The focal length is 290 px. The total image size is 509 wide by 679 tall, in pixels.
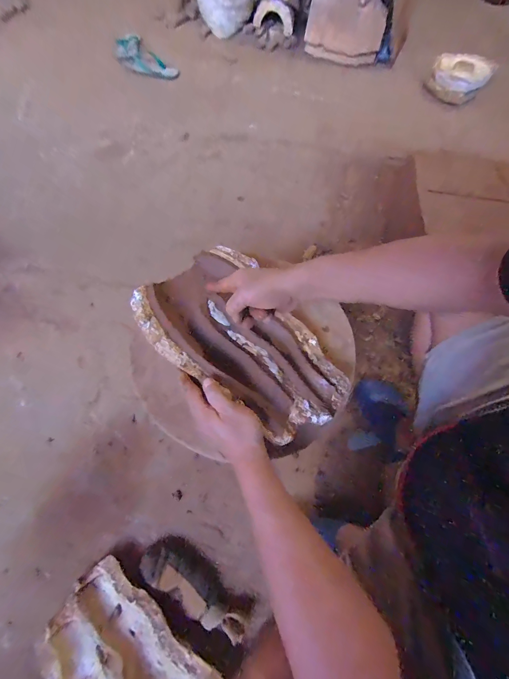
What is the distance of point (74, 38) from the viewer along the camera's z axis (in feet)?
4.213

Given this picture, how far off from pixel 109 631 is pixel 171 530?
0.173 metres

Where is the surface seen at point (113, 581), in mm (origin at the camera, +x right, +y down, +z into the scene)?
(-269, 460, 543)

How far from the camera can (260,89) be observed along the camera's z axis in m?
1.432

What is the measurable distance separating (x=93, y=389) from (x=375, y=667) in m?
0.708

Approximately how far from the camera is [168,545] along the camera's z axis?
23.19 inches

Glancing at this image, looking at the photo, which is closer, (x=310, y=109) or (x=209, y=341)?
(x=209, y=341)

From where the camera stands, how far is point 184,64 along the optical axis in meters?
1.395

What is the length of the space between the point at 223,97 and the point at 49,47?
0.787 m

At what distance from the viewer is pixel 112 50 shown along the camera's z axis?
1346 millimetres

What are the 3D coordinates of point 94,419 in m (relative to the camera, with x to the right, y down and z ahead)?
(-0.388, 0.195, 0.693)

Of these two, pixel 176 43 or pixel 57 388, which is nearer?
pixel 57 388

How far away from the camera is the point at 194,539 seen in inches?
23.81

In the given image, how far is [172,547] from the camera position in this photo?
1.929ft

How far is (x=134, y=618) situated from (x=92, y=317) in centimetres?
65.6

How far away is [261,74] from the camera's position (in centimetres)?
138.4

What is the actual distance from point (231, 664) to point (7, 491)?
0.567 m

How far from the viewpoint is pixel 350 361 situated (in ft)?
1.684

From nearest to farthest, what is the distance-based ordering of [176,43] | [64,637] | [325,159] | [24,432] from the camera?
[64,637], [24,432], [325,159], [176,43]

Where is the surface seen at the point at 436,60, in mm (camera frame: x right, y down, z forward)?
(940, -1440, 1473)

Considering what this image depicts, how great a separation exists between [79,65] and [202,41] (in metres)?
0.596

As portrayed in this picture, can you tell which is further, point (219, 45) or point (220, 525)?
point (219, 45)

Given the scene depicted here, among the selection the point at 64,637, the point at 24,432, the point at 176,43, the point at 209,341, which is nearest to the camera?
the point at 209,341
